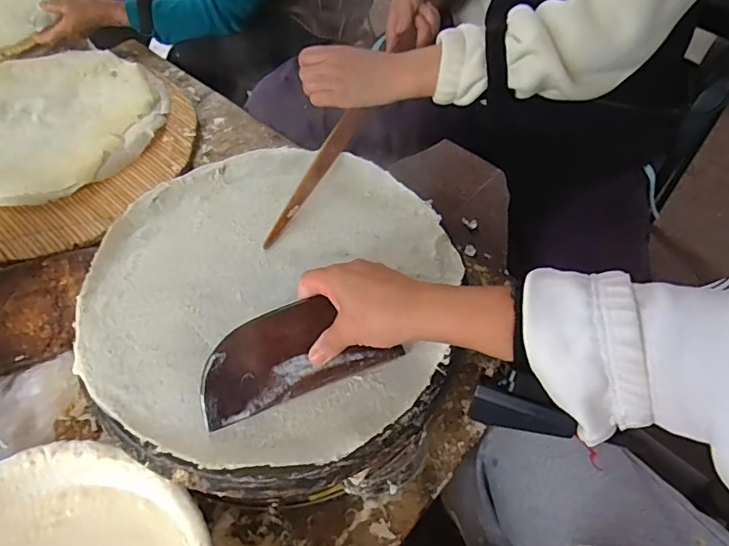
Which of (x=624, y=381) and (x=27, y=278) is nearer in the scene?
(x=624, y=381)

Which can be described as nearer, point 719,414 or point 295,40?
point 719,414

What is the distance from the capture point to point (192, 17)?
96.8cm

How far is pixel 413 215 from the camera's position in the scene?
55.3 cm

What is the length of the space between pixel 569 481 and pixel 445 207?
924 mm

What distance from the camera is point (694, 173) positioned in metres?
1.416

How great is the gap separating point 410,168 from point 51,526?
1.128 m

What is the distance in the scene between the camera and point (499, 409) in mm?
352

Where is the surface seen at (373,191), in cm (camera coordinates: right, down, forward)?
(1.0, -9.1, 57.3)

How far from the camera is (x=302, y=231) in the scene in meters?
0.533

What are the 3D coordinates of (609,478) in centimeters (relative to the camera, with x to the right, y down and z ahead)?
(23.9, 20.1, 50.6)

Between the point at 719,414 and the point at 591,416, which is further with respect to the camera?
the point at 591,416

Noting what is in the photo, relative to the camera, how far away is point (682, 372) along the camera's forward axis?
0.969 ft

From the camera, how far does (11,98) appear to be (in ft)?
2.767

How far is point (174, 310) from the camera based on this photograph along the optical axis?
0.485 meters

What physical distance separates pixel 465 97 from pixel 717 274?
96.9cm

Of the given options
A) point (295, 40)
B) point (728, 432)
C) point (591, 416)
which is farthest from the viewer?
point (295, 40)

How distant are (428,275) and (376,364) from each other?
11.3cm

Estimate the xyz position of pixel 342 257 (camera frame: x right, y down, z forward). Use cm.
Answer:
(-2.3, -1.5, 51.9)

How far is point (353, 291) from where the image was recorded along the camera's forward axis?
1.295 feet

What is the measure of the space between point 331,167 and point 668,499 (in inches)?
18.41

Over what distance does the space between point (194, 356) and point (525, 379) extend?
0.284 metres

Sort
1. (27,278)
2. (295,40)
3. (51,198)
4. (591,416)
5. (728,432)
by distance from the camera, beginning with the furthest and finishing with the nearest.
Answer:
(295,40), (51,198), (27,278), (591,416), (728,432)
